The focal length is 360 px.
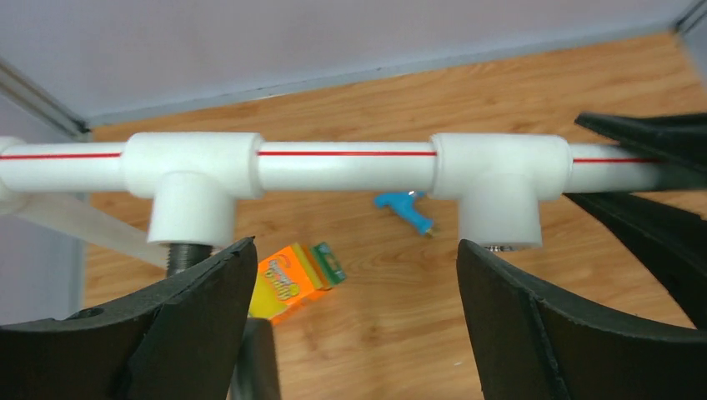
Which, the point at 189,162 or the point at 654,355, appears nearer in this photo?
the point at 654,355

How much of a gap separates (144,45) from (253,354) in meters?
0.563

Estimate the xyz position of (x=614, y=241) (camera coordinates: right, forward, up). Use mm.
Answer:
(399, 558, -59)

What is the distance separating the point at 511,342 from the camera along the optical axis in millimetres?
97

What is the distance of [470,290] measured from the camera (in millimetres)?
131

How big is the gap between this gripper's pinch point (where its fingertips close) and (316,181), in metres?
0.042

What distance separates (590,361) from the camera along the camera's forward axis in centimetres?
6.5

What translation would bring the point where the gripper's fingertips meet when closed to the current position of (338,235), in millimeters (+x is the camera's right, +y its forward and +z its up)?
(-32, 415, -32)

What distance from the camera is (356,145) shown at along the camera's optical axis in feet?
0.576

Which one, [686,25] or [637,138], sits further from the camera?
[686,25]

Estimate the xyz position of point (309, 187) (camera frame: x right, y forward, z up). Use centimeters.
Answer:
(-2.5, 17.7, 0.8)

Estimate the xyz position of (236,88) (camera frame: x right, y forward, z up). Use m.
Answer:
(-0.226, 0.656, 0.210)

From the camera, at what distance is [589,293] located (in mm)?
532

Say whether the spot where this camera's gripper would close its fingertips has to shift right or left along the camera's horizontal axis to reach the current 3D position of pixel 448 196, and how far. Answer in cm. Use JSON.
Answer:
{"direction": "right", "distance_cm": 4.4}

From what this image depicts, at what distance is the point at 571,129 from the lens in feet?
2.059

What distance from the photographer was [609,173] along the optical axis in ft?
0.558

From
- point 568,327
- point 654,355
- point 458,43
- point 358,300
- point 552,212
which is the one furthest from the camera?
point 458,43

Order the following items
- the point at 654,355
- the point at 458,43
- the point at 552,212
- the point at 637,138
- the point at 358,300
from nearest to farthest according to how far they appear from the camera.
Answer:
the point at 654,355 < the point at 637,138 < the point at 358,300 < the point at 552,212 < the point at 458,43

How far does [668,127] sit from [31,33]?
69.0 cm

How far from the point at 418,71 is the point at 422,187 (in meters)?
0.561

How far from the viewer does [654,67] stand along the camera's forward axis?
2.208 ft

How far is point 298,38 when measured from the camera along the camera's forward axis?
0.586 metres

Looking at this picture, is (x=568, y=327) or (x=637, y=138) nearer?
(x=568, y=327)

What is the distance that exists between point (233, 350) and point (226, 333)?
11 mm

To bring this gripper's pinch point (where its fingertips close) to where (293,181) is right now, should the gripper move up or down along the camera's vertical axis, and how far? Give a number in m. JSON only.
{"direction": "up", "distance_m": 0.028}

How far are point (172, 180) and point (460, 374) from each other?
0.471m

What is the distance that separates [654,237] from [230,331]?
0.176 metres
